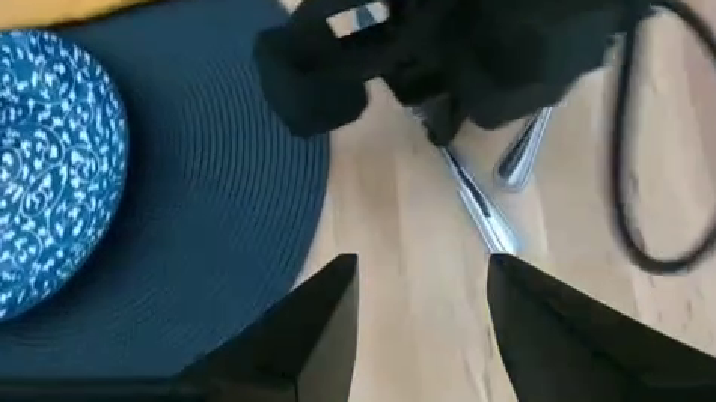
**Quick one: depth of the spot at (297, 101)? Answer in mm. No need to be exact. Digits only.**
222

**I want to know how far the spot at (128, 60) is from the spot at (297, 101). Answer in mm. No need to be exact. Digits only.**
213

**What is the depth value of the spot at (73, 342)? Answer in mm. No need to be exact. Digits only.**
326

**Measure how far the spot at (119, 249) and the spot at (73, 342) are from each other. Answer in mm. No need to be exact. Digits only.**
66

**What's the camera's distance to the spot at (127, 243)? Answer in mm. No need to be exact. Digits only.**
334

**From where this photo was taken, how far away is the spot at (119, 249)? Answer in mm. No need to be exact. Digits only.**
334

